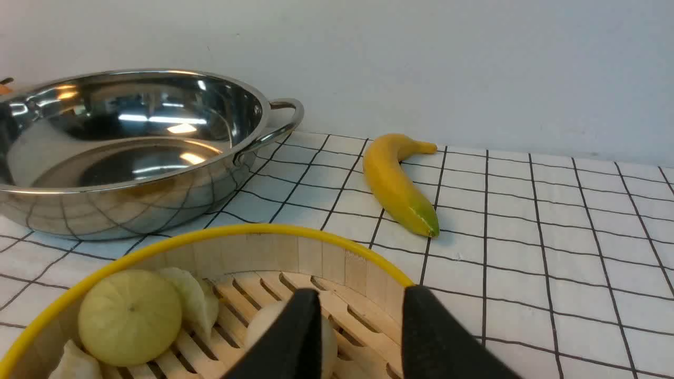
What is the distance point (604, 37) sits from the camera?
48.8 cm

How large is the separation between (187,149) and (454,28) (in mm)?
320

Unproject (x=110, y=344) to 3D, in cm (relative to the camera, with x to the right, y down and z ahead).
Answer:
(-12.7, 7.8, 25.7)

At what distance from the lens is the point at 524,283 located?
1.243 feet

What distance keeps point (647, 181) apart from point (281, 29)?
0.438 meters

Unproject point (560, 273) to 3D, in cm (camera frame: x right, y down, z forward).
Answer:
(17.3, 6.1, 39.0)

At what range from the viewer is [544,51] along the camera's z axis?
0.506m

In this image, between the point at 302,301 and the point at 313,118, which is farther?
the point at 313,118

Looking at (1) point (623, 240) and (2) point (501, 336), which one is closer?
(2) point (501, 336)

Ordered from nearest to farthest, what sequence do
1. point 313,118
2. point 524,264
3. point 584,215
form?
point 524,264 → point 584,215 → point 313,118

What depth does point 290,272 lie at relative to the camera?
0.345 m

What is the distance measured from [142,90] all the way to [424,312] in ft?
1.722

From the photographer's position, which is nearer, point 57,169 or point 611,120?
point 57,169

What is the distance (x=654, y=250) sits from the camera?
421mm

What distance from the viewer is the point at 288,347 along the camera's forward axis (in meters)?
0.086

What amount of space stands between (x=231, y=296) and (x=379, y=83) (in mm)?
326

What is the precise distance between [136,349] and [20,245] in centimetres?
21.4

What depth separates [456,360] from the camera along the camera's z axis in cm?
8.1

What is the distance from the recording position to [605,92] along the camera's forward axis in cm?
51.9

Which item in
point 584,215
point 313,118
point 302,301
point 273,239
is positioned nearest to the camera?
point 302,301

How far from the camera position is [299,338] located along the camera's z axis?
0.290 feet

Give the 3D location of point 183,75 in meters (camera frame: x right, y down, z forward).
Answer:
(-0.183, -0.138, 0.535)

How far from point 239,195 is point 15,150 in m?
0.217
